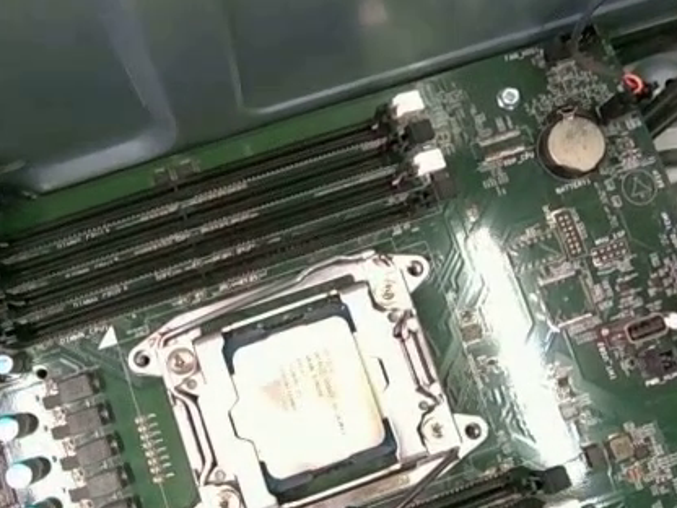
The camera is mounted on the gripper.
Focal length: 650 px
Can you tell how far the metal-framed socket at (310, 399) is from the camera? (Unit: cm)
20
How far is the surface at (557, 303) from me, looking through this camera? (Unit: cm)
22
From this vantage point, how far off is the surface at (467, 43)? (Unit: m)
0.22
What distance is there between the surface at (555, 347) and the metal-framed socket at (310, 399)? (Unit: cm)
8
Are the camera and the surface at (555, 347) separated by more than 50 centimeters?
No
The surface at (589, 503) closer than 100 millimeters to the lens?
No
